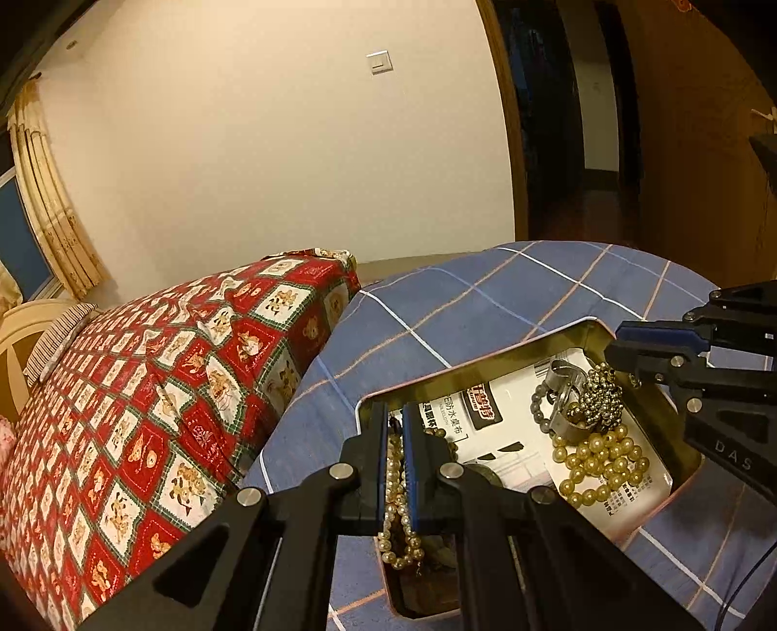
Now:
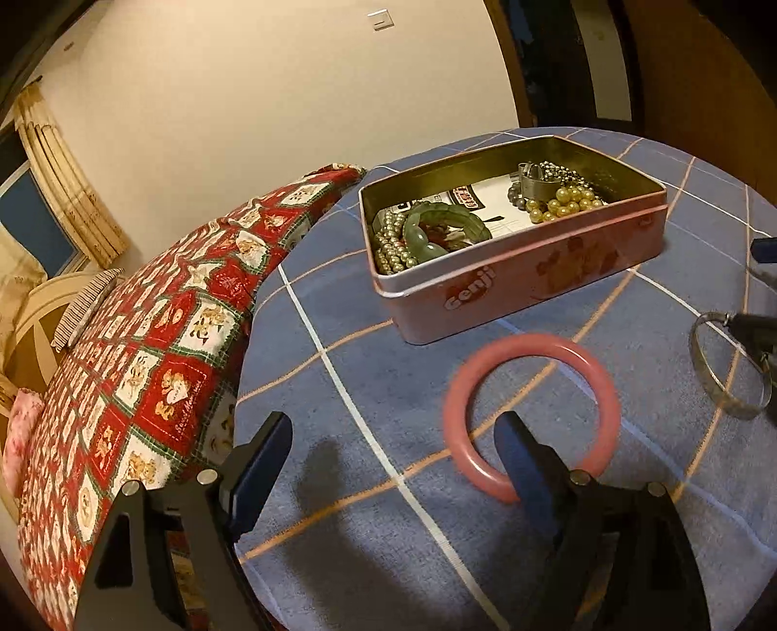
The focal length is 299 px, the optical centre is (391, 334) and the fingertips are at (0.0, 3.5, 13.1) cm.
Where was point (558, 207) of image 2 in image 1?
[588, 457]
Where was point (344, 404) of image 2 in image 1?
out of view
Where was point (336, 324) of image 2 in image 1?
[344, 588]
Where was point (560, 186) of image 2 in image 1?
[596, 431]
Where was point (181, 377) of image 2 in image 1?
[170, 547]
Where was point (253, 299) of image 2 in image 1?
[233, 467]
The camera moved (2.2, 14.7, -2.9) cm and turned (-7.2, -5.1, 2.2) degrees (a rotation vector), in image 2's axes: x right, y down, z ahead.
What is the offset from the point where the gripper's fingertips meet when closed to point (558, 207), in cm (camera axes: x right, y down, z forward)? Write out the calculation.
Same point in image 1: (588, 457)
Lens distortion: too large to triangulate
Estimated depth ≈ 17.7 cm
Right of the camera ≈ 12.0 cm
Down from the camera ≈ -9.1 cm
From the fingertips = (right, down, depth) - fingertips = (12.0, -9.1, 17.7) - (0.0, 3.5, 13.1) = (12.0, -12.6, 4.6) cm
Would closing now pinch that exact spot? no
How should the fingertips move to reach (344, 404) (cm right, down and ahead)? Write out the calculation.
Same point in image 1: out of view, so can't triangulate
Estimated depth ≈ 14.4 cm
Right of the camera ≈ -2.4 cm
Down from the camera ≈ 3.5 cm
From the fingertips = (right, down, depth) - fingertips = (-2.4, 3.5, 14.4) - (0.0, 3.5, 13.1) = (-2.4, 0.0, 1.3) cm
Would closing now pinch that exact spot? maybe
